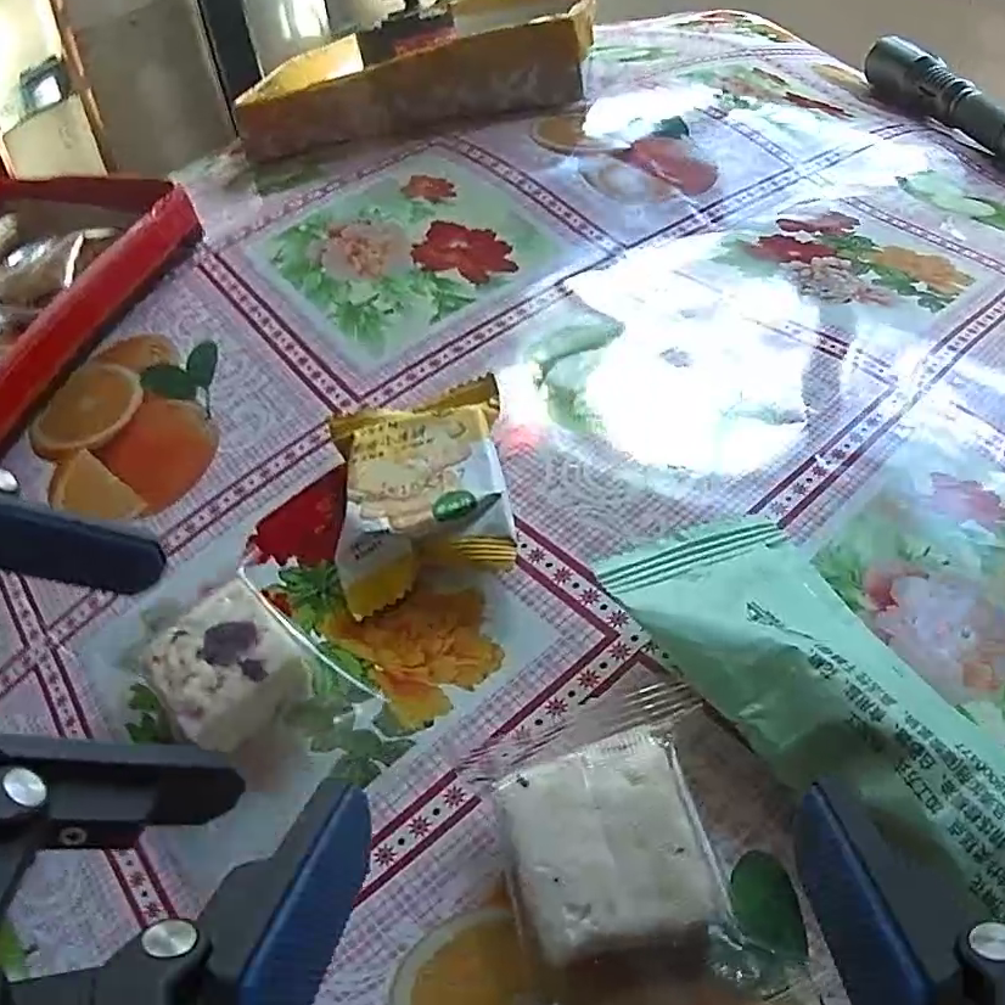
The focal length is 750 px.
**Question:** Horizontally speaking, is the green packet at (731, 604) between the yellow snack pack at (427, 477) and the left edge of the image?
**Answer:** No.

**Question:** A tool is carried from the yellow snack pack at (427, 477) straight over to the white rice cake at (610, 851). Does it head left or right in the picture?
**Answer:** Right.

